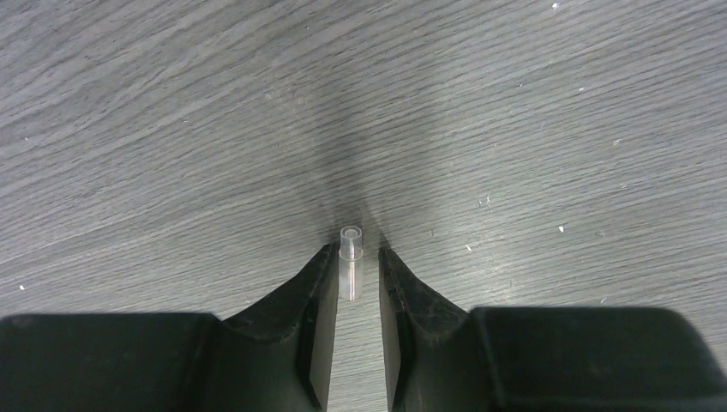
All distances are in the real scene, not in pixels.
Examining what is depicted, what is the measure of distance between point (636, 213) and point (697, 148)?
27 millimetres

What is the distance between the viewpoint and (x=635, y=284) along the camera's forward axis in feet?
0.508

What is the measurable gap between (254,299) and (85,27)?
4.64 inches

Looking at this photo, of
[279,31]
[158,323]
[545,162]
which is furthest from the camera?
[545,162]

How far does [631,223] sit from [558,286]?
38mm

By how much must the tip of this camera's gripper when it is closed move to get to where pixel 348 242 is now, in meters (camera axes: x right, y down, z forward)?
(-0.003, -0.004, -0.003)

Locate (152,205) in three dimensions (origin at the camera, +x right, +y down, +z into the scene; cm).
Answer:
(-8.0, -0.1, 14.0)

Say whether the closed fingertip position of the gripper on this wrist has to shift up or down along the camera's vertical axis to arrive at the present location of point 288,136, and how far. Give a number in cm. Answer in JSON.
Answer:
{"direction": "up", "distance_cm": 4.1}

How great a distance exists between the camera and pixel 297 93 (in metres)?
0.113

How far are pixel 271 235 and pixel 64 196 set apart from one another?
0.260 ft

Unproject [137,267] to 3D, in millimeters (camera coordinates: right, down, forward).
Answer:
(-99, 26, 161)

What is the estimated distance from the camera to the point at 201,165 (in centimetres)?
12.9

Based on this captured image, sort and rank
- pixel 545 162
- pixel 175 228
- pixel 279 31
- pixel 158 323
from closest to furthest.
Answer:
pixel 158 323 < pixel 279 31 < pixel 545 162 < pixel 175 228

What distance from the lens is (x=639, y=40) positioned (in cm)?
10.0

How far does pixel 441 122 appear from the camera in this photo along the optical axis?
116 millimetres

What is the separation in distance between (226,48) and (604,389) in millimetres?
113

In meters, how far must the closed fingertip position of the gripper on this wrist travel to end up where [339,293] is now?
0.027

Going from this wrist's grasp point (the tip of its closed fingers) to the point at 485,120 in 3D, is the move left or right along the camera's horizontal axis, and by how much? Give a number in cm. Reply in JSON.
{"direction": "right", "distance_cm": 4.1}

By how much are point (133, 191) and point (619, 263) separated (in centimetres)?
19.2

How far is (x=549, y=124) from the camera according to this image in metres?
0.115

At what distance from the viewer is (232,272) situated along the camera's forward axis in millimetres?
160

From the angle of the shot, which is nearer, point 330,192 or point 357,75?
point 357,75

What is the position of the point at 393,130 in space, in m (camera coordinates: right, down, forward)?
(0.010, -0.025, 0.119)

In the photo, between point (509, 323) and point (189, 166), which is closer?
point (509, 323)

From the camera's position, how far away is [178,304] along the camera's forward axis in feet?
0.572

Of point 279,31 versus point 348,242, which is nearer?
point 279,31

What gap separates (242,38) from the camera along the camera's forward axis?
104mm
